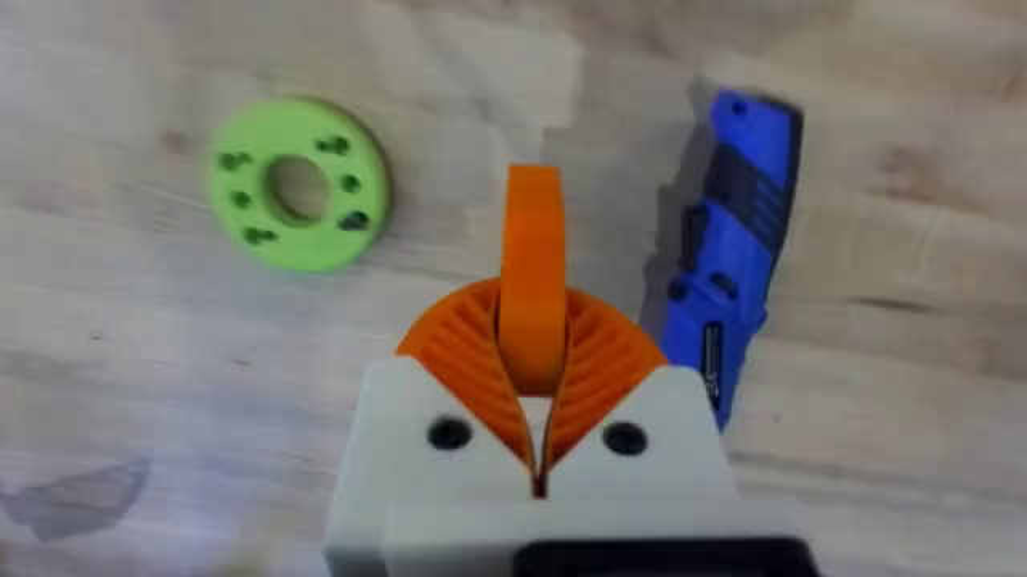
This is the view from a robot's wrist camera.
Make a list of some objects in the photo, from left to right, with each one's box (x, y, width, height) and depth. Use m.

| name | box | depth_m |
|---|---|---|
| green plastic ring | [209, 99, 181, 172] | 0.292 |
| blue utility knife | [661, 91, 143, 339] | 0.296 |

